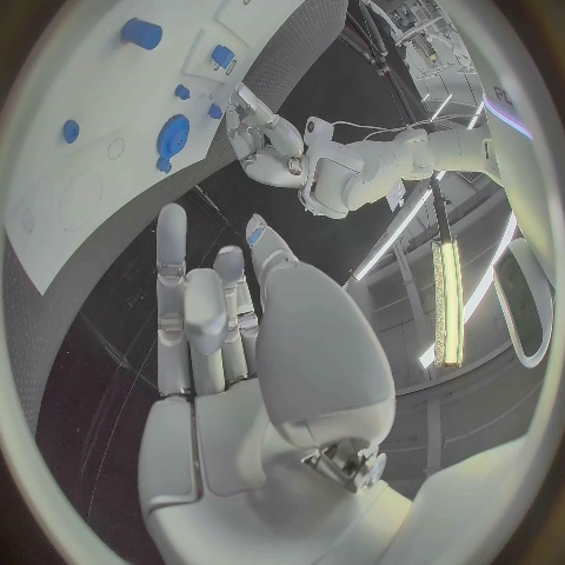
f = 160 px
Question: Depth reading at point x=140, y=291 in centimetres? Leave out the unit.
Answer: 60.7

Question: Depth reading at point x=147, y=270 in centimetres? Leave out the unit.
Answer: 63.3

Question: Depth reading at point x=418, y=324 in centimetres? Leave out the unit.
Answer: 174.2

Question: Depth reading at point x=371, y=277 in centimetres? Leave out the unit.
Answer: 285.8

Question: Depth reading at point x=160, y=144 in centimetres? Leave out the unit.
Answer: 15.7

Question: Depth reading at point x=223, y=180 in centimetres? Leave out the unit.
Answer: 91.9

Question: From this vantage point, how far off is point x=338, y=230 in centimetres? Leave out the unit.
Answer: 107.1

